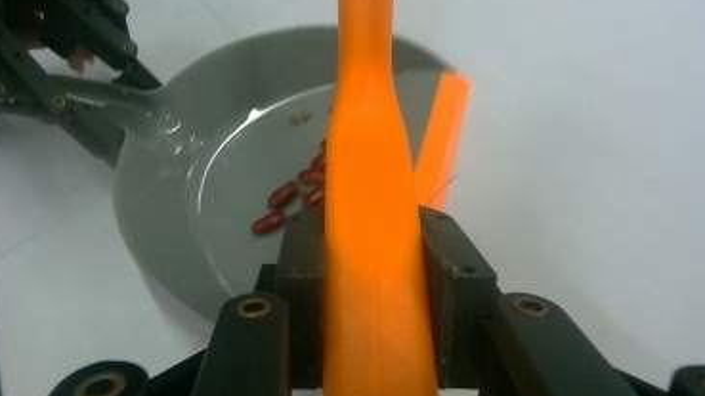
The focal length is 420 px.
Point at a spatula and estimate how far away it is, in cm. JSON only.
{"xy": [369, 228], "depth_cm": 9.1}
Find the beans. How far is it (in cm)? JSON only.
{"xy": [285, 201], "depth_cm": 20.9}
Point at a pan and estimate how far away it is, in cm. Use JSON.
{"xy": [193, 219], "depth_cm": 21.6}
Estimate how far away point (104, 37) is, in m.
0.210
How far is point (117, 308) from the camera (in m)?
0.197
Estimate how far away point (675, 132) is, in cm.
19.8
